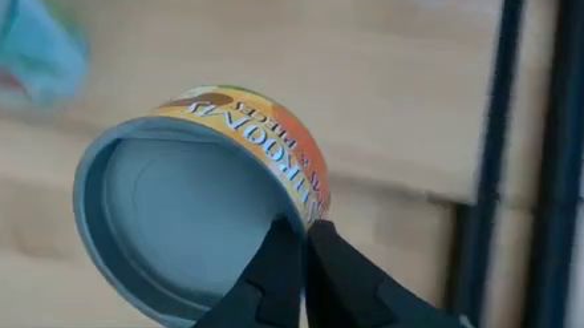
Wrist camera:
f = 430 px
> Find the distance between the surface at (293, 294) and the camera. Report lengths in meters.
0.065
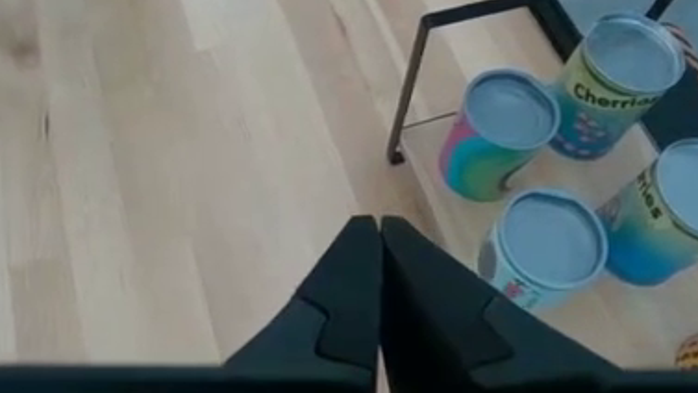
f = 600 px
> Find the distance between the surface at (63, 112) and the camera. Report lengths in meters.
0.524
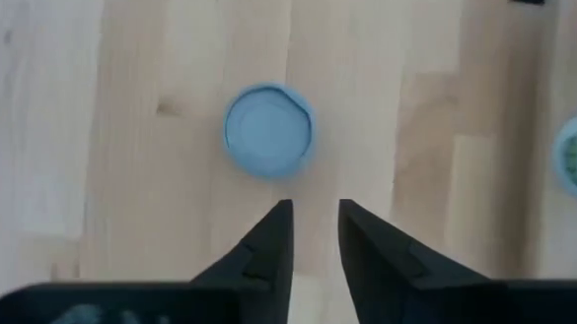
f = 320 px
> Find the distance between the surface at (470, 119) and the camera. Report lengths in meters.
0.259
